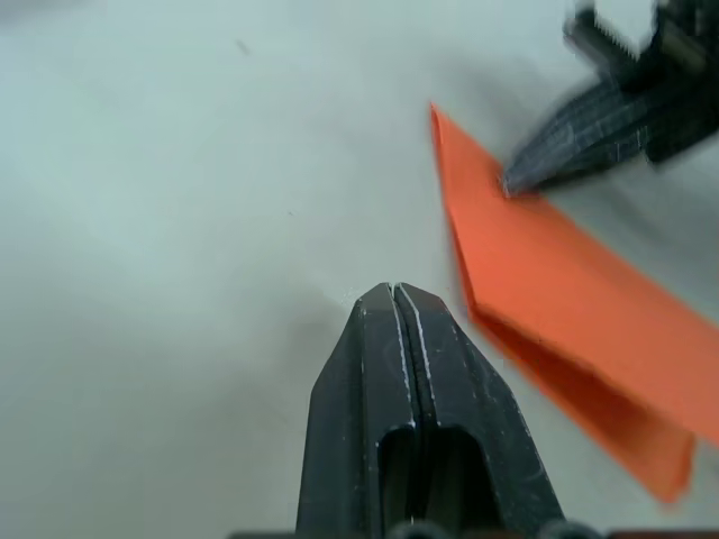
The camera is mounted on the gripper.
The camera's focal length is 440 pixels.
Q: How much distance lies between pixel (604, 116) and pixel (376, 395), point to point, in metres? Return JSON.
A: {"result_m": 0.147}
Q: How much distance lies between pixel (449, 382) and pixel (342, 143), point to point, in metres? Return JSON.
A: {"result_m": 0.106}
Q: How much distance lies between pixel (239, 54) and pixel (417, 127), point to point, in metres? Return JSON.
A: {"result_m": 0.071}
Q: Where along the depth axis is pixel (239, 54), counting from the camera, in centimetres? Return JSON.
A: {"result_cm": 16.3}
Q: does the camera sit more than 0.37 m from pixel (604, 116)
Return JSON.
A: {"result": false}
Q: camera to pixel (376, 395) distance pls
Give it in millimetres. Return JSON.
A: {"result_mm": 62}
